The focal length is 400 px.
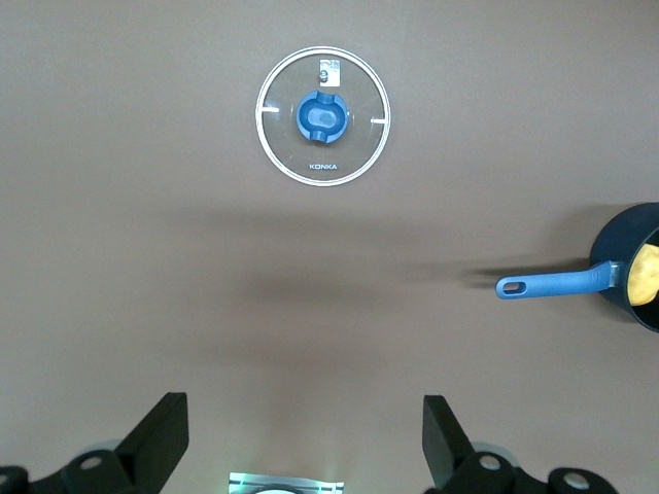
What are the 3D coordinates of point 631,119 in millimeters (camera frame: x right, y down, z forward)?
(394, -173, 521)

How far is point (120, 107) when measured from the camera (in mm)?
503

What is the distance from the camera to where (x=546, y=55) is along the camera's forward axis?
0.50 m

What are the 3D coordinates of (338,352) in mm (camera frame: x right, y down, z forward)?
(8, 153, 606)

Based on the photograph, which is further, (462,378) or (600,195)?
(462,378)

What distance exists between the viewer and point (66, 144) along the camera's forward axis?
20.25 inches

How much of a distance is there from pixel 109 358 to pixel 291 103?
1.522 feet

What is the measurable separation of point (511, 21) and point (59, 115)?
1.900ft

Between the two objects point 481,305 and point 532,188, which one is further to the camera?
point 481,305

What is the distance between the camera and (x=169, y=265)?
56.3 centimetres

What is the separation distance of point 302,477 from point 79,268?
48.2 cm

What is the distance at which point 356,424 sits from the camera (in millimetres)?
641

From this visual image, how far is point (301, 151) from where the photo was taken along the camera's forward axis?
0.52 meters

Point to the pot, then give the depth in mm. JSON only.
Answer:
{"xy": [618, 252], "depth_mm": 522}

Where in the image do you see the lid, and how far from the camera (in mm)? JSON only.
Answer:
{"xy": [323, 116], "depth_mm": 466}

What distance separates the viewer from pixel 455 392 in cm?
63.0

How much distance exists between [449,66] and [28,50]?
0.52 m

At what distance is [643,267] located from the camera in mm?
532

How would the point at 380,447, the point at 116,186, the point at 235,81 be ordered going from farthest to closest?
the point at 380,447, the point at 116,186, the point at 235,81
